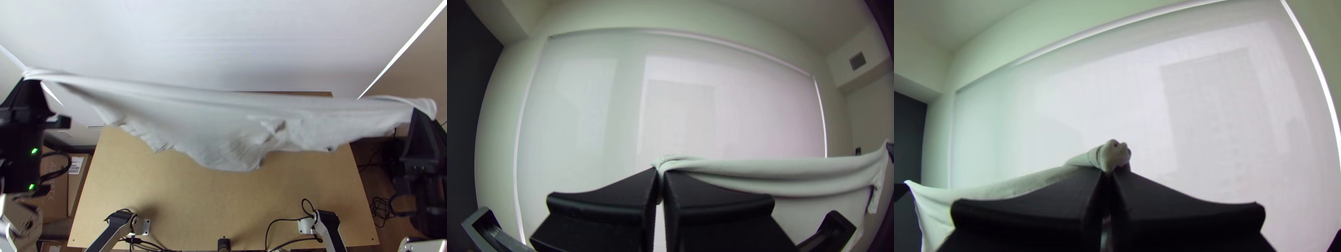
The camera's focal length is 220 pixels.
Question: What's the camera's distance to pixel column 1056, row 18?
Answer: 0.946 m

Question: If you stretched a string from pixel column 1002, row 83 straight to pixel column 1212, row 9, how long would it be?
Answer: 1.030 m

Question: camera to pixel column 1212, row 9 distance pls
Answer: 0.725 m

Question: Tell me the distance from the viewpoint to pixel column 1002, row 83.
Answer: 1.011 m

Question: If you measured straight from pixel column 1056, row 18 to pixel column 1143, row 25 with a ruler, what would you get?
Answer: 0.437 m

Question: Need the camera-distance difference: pixel column 977, row 70 minus pixel column 1143, row 25.
Answer: 0.308 m

Question: Depth estimate for pixel column 1165, row 7, please.
Answer: 0.769 m

